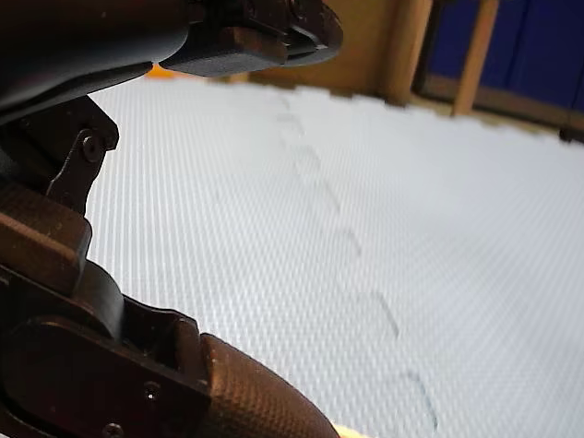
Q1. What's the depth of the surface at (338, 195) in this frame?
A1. 38.0 centimetres

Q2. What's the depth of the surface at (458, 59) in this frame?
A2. 258.6 centimetres

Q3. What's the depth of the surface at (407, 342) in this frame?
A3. 26.5 centimetres

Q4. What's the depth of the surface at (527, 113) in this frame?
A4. 283.7 centimetres

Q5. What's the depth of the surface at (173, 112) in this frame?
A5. 45.7 centimetres

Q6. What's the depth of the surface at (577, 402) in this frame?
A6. 24.5 centimetres

